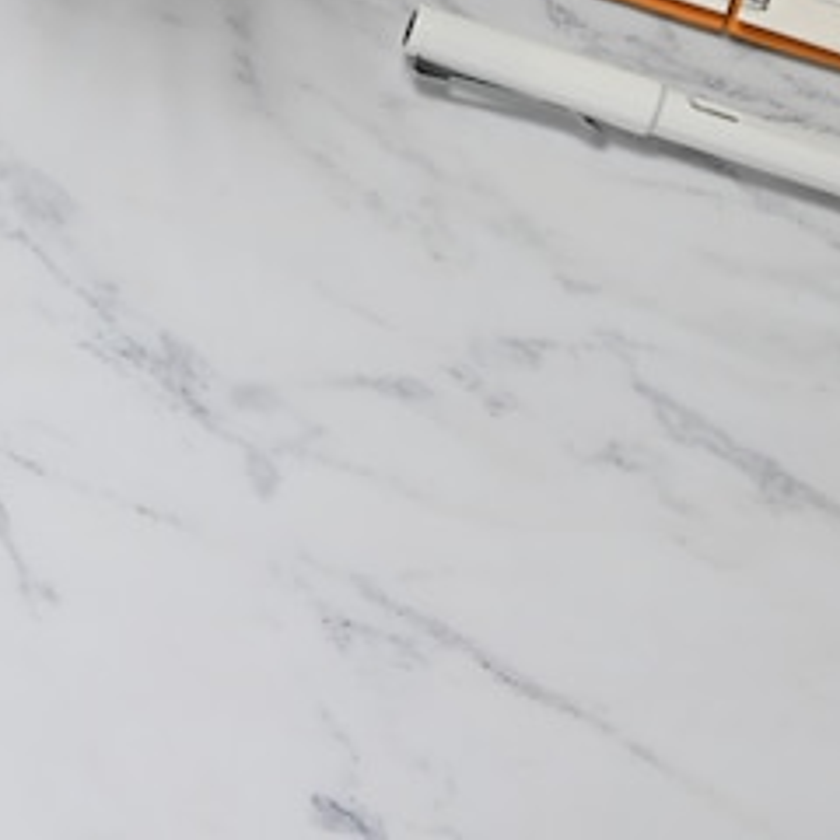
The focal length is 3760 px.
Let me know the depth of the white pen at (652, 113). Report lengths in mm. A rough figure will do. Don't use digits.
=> Nine hundred nineteen millimetres.
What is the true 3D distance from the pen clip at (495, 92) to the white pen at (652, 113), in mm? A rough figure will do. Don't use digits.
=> Thirty-nine millimetres.
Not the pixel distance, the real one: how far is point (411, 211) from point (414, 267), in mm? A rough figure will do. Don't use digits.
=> Fourteen millimetres.
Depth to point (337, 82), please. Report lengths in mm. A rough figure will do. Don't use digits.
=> Nine hundred thirty-three millimetres.
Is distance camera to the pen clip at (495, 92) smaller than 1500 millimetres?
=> Yes.
